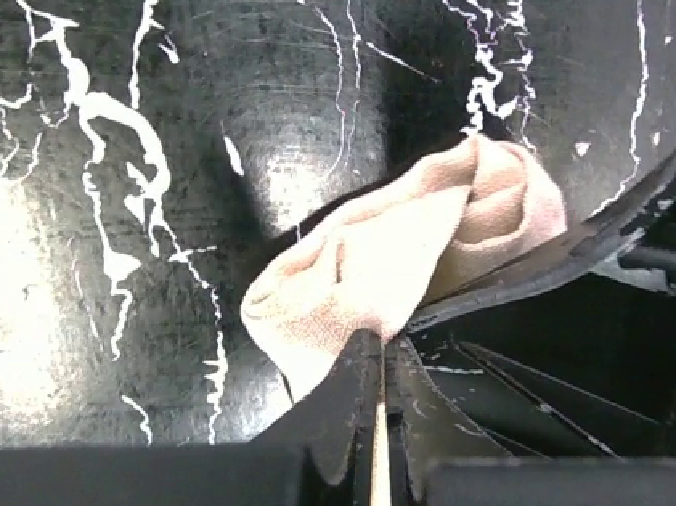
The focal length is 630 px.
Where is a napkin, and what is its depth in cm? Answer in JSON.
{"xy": [410, 244], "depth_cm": 14.9}
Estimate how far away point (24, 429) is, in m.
0.157
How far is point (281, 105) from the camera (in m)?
0.159
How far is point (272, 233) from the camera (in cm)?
16.6
